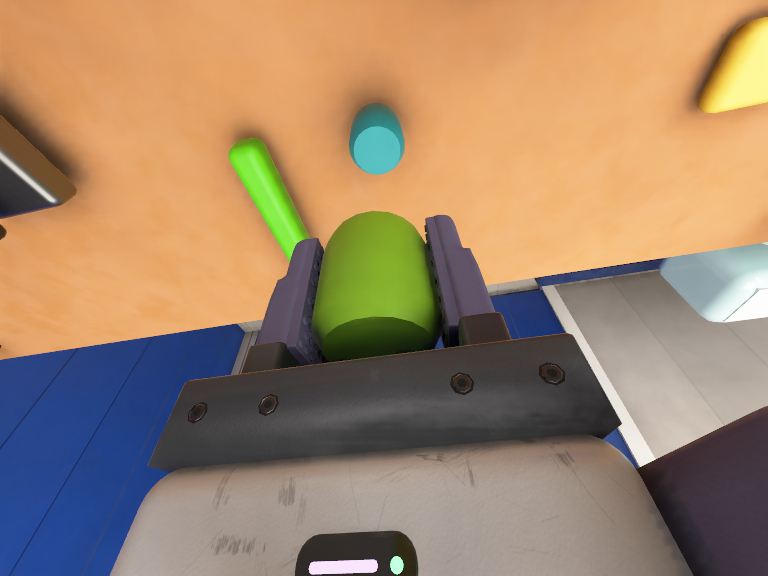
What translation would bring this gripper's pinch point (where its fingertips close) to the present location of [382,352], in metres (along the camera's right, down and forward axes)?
(0.001, 0.033, -0.037)

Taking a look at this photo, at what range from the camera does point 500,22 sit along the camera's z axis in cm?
20.8

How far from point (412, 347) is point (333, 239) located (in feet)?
0.159

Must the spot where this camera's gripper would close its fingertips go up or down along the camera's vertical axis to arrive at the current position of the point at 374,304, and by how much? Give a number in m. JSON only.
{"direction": "down", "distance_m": 0.017}

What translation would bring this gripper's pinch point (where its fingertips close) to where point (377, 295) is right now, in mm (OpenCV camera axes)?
(0, 14, -49)

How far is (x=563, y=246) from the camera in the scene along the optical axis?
1.194ft

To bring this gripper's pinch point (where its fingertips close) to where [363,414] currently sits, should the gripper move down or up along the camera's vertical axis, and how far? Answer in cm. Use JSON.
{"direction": "down", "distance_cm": 3.8}

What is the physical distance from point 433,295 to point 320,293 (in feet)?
0.118

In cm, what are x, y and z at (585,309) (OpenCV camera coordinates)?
(103.1, 11.0, 149.2)

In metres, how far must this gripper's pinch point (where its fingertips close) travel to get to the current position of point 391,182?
0.189

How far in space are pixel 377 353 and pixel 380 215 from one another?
0.050 metres

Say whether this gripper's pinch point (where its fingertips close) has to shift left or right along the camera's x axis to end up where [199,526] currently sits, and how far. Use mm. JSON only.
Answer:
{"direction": "left", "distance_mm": 31}

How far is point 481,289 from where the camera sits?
0.276 feet

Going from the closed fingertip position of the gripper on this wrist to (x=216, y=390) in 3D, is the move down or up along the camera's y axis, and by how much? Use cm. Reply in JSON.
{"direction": "down", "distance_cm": 3.7}

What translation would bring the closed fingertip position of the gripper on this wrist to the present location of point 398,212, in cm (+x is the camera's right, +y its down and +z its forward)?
(1.8, -7.1, 18.9)

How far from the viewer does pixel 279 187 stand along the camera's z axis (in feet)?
0.894

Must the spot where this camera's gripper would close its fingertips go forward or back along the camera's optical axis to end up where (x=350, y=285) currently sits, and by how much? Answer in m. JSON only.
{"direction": "back", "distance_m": 0.046}

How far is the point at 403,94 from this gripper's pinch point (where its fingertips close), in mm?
183

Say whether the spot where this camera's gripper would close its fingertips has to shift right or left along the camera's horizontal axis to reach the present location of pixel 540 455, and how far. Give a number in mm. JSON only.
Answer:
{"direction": "right", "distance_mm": 29}

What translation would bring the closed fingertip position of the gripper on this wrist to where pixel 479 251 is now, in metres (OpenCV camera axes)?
(0.122, -0.034, 0.235)
